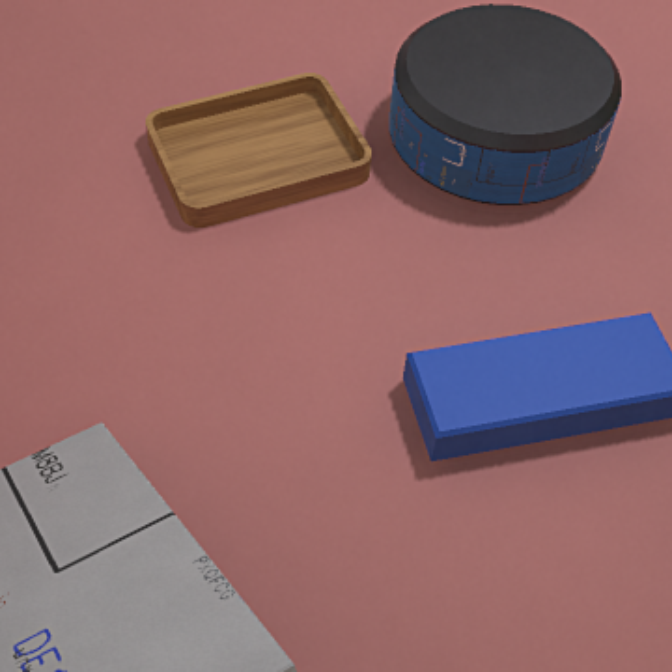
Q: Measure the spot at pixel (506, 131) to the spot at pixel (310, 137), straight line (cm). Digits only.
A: 8.2
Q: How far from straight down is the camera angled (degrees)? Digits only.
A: 38
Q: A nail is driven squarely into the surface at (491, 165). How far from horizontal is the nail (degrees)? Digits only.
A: 0
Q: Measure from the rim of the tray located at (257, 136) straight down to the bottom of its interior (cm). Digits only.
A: 0.8
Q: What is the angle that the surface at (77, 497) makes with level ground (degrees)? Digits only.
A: 30
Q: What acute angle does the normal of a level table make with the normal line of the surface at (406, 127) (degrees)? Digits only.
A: 90
